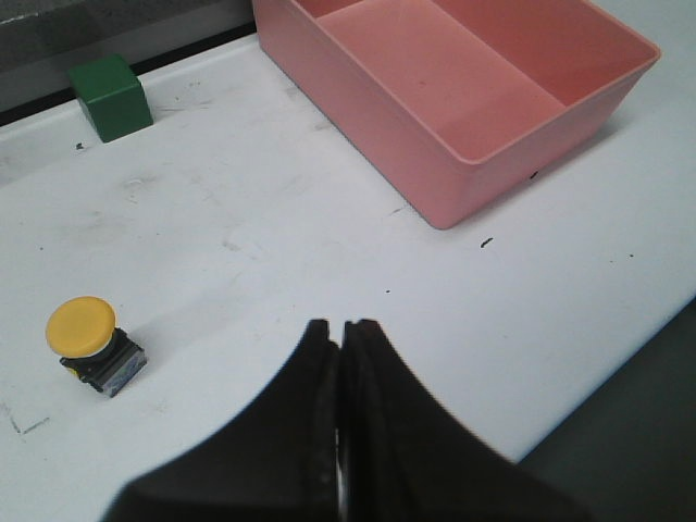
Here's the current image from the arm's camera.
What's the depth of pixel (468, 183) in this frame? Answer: 396 mm
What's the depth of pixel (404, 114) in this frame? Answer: 403 mm
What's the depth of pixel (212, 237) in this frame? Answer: 441 mm
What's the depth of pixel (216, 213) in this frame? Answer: 454 mm
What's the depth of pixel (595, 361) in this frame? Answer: 409 mm
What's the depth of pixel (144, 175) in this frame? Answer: 468 mm
